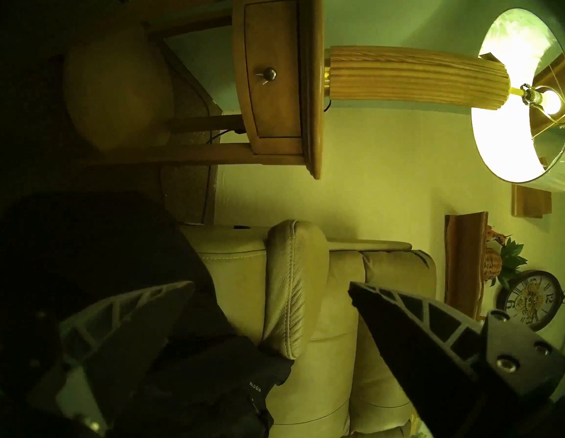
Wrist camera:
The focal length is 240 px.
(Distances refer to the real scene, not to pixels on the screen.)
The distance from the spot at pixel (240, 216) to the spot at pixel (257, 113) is 1.044 m.
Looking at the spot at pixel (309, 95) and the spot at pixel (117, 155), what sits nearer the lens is the spot at pixel (309, 95).
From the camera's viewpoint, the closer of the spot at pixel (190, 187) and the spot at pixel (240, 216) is the spot at pixel (190, 187).
